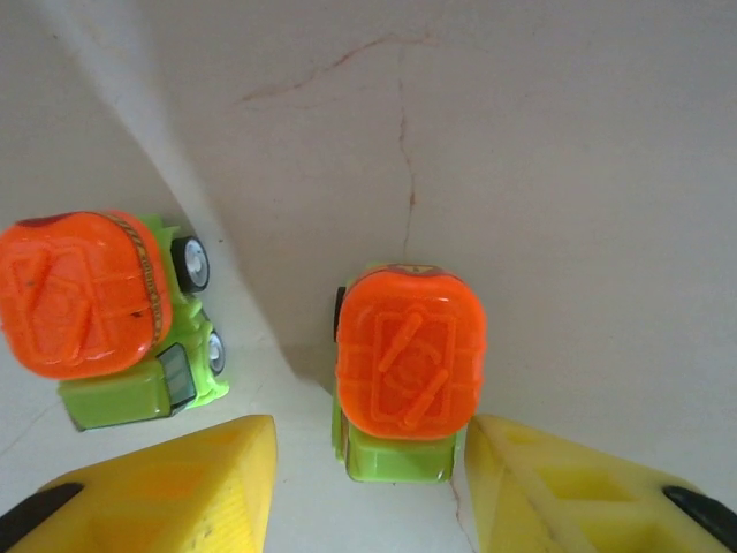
Operator: Sideways, where's the orange-topped car seen at [409, 369] compared to the fingertips in centimetres?
Robot: Right by 0.6 cm.
Operator: What is the up/down distance the TCP must travel in the tool frame to align with the orange-topped car seen at [409, 369] in centimetres?
Robot: Up by 2.6 cm.
